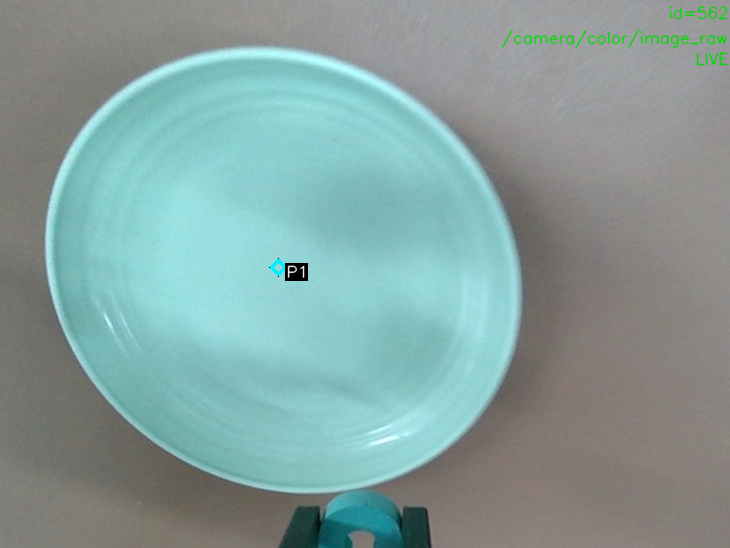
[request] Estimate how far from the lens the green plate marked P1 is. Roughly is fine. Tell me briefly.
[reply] 24 centimeters from the camera.
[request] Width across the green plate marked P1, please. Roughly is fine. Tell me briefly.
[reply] About 19 centimeters, judging by the image.
